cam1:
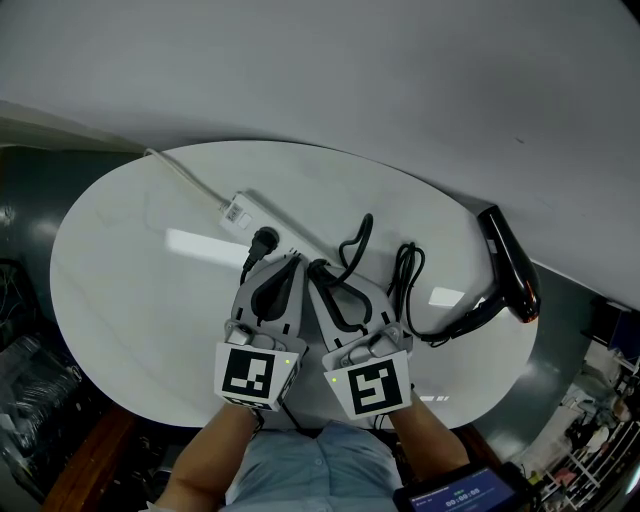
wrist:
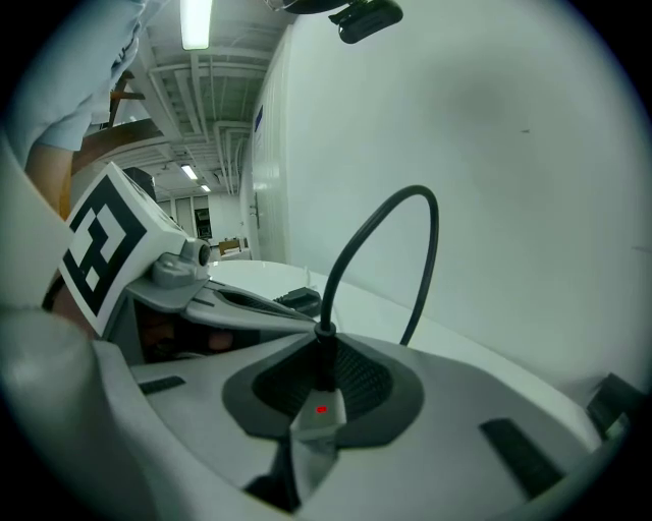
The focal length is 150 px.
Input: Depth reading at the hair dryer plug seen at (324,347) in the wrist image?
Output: Approx. 9.4 cm.
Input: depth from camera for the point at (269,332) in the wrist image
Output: Approx. 9.4 cm.
